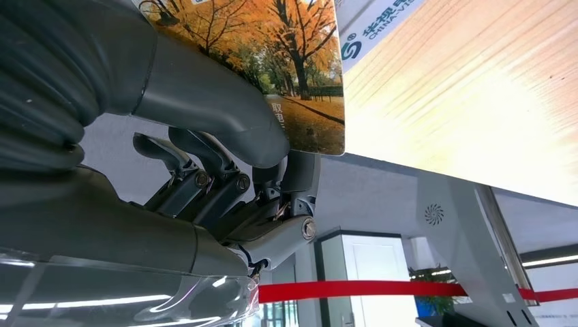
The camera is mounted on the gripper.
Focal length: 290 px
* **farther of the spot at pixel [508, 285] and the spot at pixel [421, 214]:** the spot at pixel [421, 214]
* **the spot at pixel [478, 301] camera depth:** 107.0 cm
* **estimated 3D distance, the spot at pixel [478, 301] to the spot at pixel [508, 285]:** 14.1 cm
